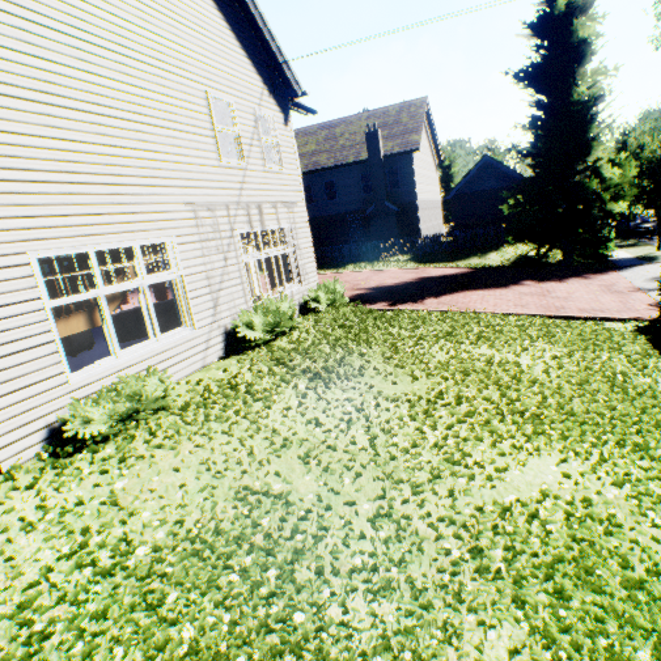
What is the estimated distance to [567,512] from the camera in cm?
462

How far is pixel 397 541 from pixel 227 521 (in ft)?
6.39

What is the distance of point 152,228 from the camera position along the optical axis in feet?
27.5

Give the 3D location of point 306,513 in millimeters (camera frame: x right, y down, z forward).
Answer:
(-255, 2141, 4999)

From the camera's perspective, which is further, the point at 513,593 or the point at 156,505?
the point at 156,505

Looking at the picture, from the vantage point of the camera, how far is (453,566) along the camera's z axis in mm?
4177

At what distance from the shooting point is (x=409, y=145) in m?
28.9

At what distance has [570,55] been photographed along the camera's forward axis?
63.0 ft

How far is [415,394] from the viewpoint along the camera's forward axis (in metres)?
7.73

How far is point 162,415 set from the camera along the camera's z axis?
726cm

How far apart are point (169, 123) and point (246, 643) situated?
29.7 ft

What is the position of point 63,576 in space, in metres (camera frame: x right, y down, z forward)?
(-2.63, 2.44, 4.45)

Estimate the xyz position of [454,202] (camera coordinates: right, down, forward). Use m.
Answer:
(8.80, -9.01, 28.57)

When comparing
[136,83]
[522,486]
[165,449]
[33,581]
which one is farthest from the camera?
[136,83]

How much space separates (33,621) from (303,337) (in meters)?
6.76

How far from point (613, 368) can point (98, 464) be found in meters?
9.42

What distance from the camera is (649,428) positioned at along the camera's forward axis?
20.4 ft

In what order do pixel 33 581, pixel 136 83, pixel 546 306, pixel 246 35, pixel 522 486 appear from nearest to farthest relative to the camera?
pixel 33 581, pixel 522 486, pixel 136 83, pixel 246 35, pixel 546 306

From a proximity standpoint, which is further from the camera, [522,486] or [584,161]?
[584,161]

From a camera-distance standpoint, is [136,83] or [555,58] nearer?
[136,83]

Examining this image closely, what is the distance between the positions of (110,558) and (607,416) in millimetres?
7145

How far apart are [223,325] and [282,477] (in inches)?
205

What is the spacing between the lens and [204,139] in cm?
979
